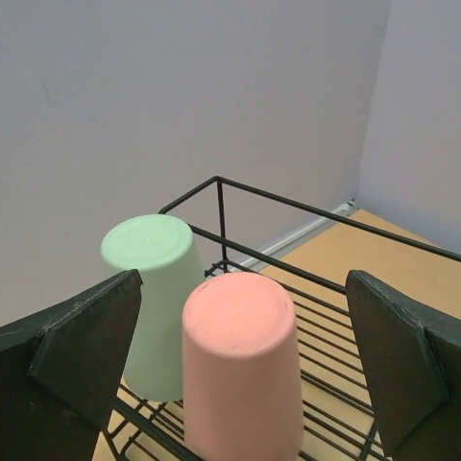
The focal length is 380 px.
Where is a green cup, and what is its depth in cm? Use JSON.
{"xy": [152, 244], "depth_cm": 24.4}
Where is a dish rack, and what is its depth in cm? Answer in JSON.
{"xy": [339, 417], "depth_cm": 42.0}
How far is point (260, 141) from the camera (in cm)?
54.9
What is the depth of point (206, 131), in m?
0.47
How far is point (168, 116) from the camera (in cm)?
42.7
